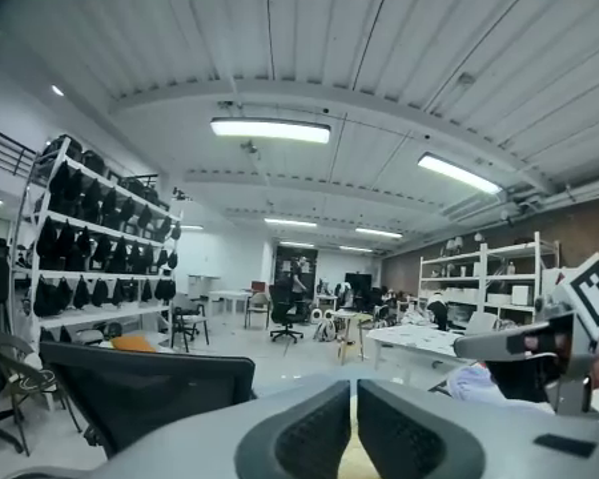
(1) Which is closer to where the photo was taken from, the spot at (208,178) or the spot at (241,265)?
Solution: the spot at (208,178)
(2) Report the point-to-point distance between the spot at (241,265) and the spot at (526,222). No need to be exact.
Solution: 19 ft
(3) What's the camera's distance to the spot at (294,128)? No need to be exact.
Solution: 6 ft
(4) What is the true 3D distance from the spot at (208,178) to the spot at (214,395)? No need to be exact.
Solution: 13 ft
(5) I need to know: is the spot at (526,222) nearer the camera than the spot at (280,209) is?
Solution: yes
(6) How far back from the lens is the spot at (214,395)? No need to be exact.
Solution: 1 ft
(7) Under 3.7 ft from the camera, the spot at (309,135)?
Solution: no
